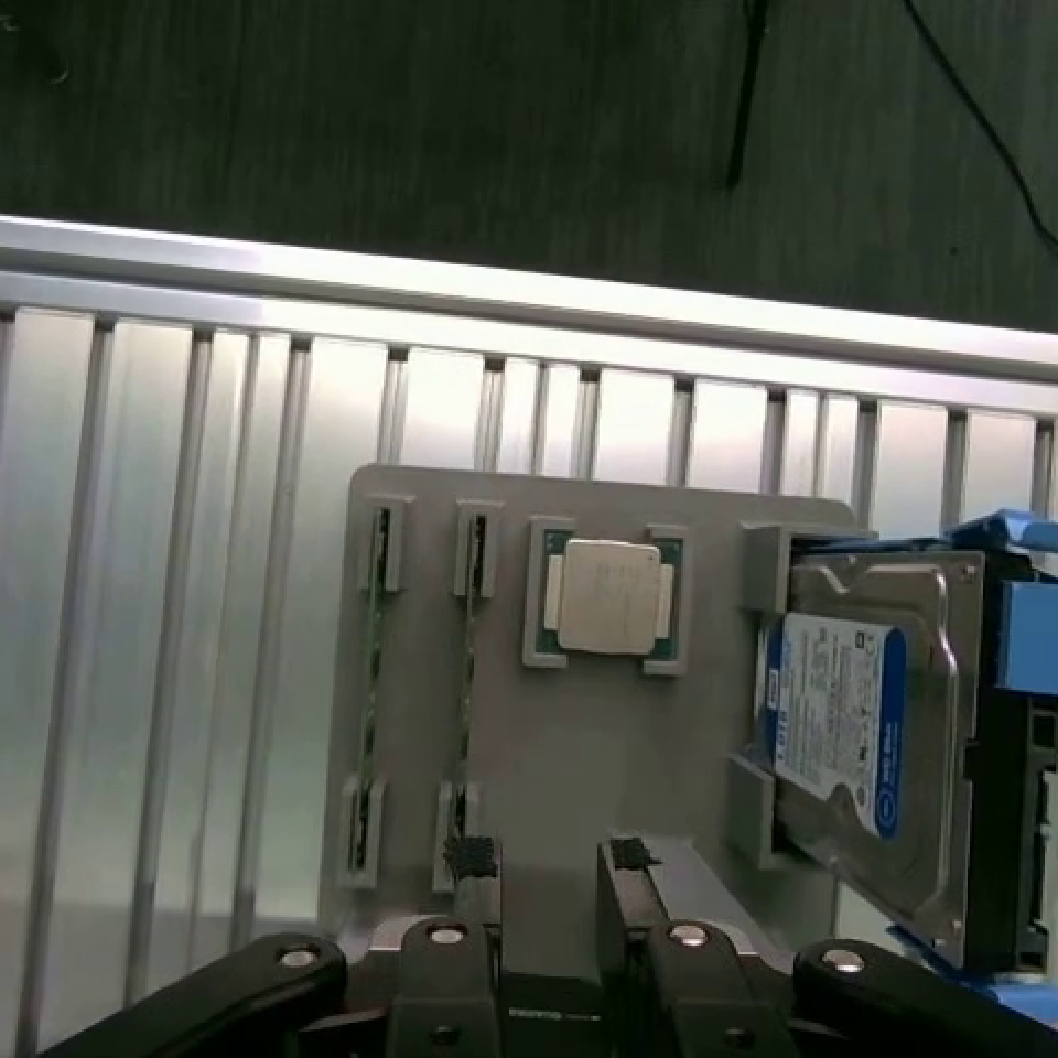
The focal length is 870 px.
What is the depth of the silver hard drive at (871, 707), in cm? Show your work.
Actual span ≈ 10.0 cm
Endpoints: (863, 893), (879, 552)
Span in pixels = √((879 − 863)² + (893 − 552)²) = 341 px
Distance from the camera = focal length × actual span / span in pixels = 870 × 10.0 / 341 = 25.5 cm
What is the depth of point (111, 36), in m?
1.195
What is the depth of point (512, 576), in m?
0.346
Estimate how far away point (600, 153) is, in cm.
123.7
